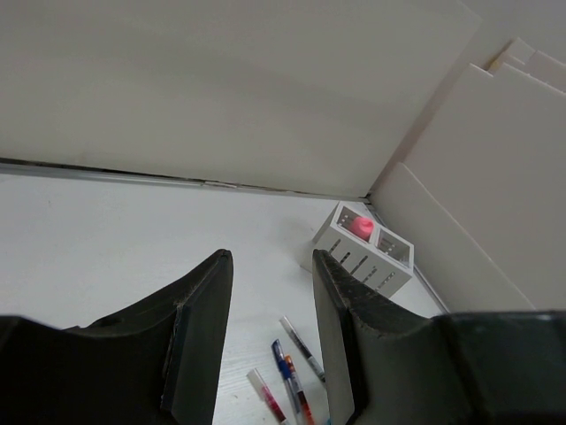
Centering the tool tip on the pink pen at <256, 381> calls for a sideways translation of 0.036 m to the left.
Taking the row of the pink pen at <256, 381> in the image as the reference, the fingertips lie above it.
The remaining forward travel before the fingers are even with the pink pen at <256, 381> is 0.052 m.
